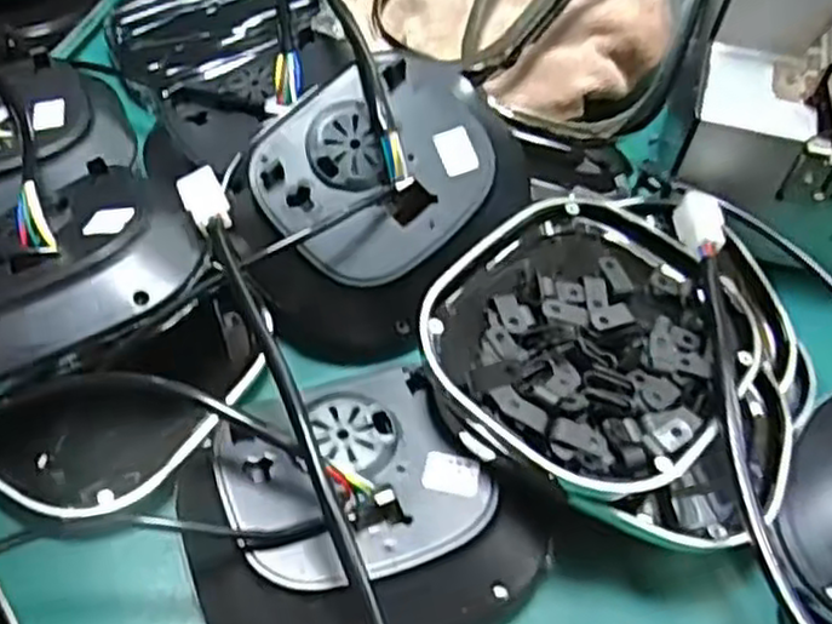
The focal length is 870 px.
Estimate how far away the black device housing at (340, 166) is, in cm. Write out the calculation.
Endpoints: (475, 91), (277, 330)
True size ≈ 14.2 cm
Size in the image = sqrt((475 - 277)^2 + (330 - 91)^2) = 310 px
Depth = focal length * true size / size in the image = 870 * 14.2 / 310 = 39.9 cm
